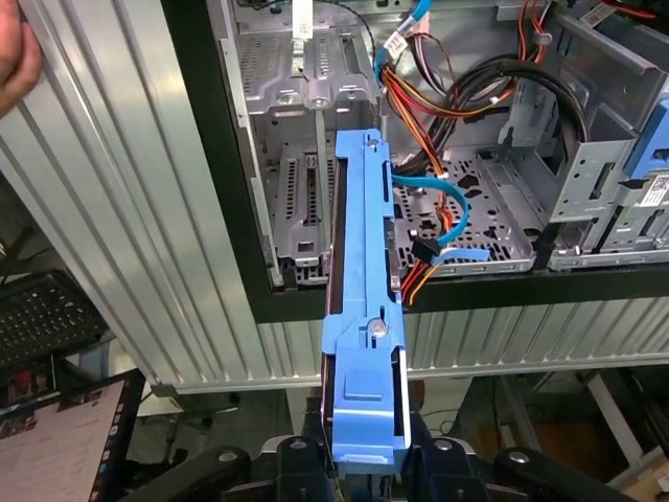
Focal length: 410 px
Question: Does the point at (505,343) appear closer to the camera than the disk @ (362,313) in this picture?
Answer: No

Question: Does the point at (493,358) appear closer to the camera than the point at (382,389) in this picture?
Answer: No

Question: Does the point at (223,228) appear closer to the camera than the point at (377,31) in this picture?
Answer: No

Question: Roughly how far is the point at (30,274) from the disk @ (362,313) in the actual scene, in mm?
Answer: 708 mm

